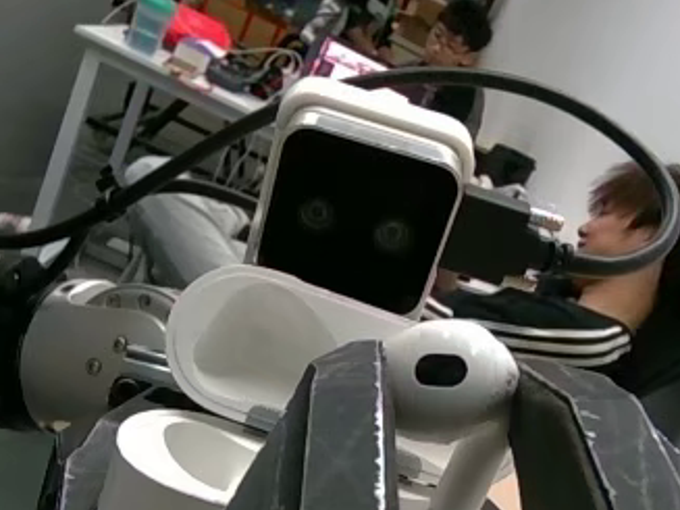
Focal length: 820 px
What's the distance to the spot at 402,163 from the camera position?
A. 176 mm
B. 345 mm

A

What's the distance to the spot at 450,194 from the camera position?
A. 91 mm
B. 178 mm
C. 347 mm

B

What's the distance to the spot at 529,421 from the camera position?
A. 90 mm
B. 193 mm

A

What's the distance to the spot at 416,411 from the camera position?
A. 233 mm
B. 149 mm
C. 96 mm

C

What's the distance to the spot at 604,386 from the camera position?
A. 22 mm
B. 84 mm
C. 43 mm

B

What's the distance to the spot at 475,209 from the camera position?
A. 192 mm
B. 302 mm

A

